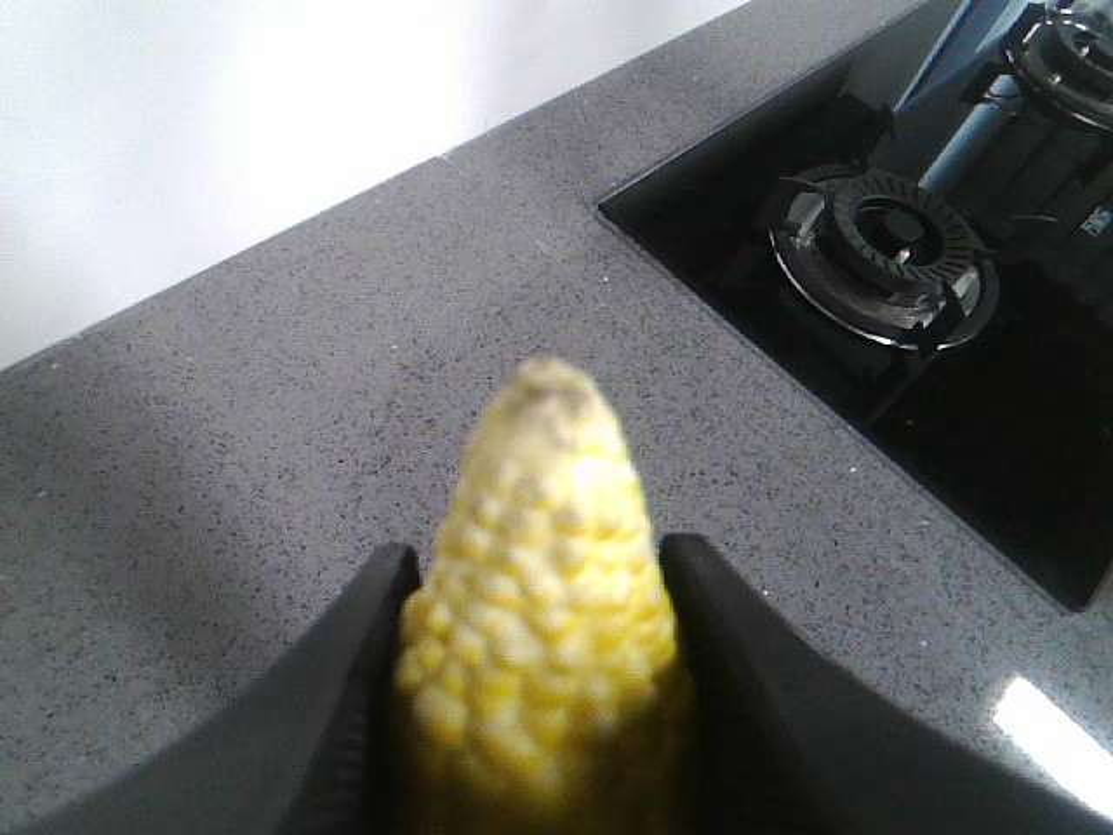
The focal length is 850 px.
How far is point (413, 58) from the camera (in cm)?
53.6
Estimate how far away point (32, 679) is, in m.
0.384
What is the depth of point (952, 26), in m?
0.864
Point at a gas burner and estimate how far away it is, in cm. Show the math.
Pixel: (872, 247)
Opposite edges: (771, 193), (988, 318)
Size in the image = √((988 − 771)² + (318 − 193)²) = 250 px
True size ≈ 18.2 cm
Depth = focal length × true size ÷ size in the image = 850 × 18.2 ÷ 250 = 61.9 cm
